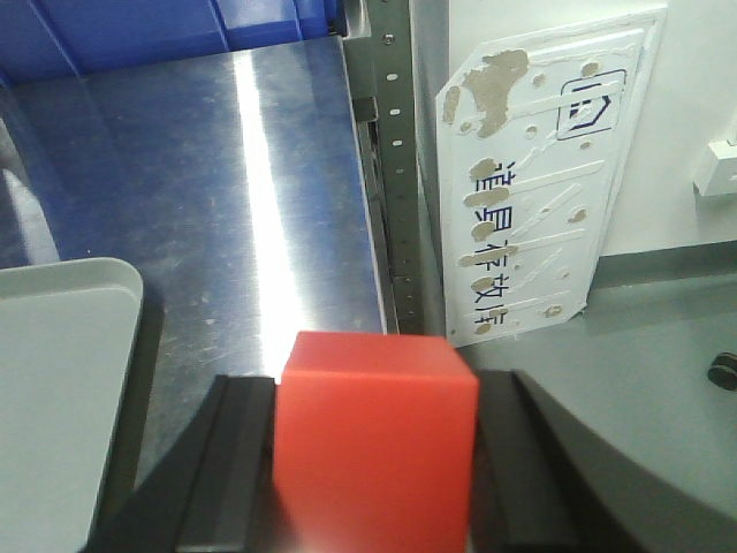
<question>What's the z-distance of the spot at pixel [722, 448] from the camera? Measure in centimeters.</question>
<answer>Looks like 98.9cm.</answer>
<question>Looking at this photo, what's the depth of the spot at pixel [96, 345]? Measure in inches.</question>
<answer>Maybe 12.4in.</answer>
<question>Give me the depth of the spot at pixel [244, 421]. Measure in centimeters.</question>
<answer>About 9.9cm from the camera.</answer>
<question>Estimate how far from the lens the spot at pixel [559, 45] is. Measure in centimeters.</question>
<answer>Somewhere near 76.2cm.</answer>
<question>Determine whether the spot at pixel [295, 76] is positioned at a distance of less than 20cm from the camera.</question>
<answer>No.</answer>
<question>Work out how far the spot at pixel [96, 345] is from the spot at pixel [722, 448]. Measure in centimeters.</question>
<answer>Roughly 105.4cm.</answer>
